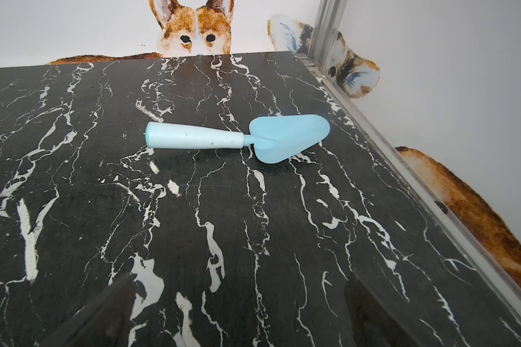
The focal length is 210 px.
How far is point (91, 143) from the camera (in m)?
0.25
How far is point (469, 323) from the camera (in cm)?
15.2
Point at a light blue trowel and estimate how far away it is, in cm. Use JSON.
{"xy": [236, 139], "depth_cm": 23.7}
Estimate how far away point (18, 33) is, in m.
0.35
